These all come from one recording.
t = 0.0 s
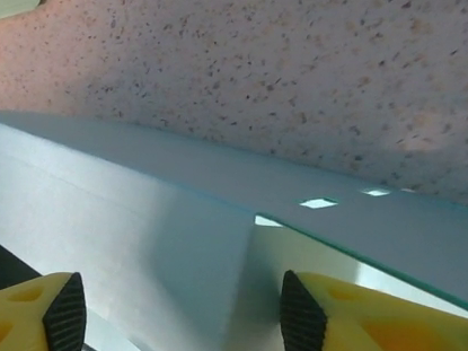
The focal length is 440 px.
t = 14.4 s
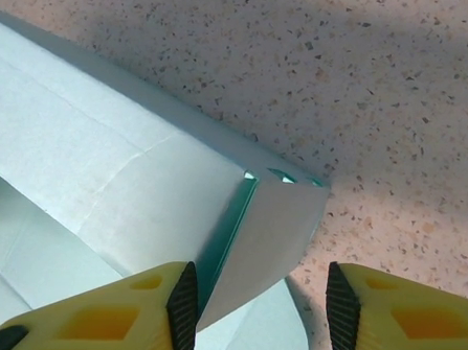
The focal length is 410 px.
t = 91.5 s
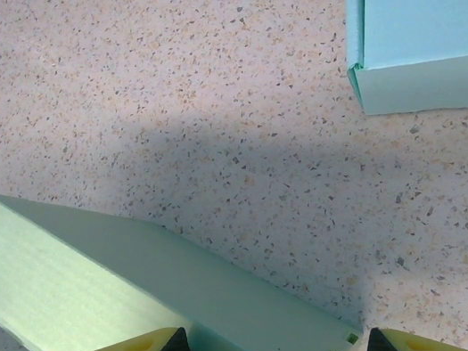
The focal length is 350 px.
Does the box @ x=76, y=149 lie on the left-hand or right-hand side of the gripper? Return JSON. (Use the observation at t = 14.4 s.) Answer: {"value": "left"}
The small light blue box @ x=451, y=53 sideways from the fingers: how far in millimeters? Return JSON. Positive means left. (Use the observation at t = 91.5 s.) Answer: {"left_mm": -69}
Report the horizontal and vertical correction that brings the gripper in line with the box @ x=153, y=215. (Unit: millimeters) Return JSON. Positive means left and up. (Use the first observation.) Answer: {"left_mm": 7, "up_mm": 11}
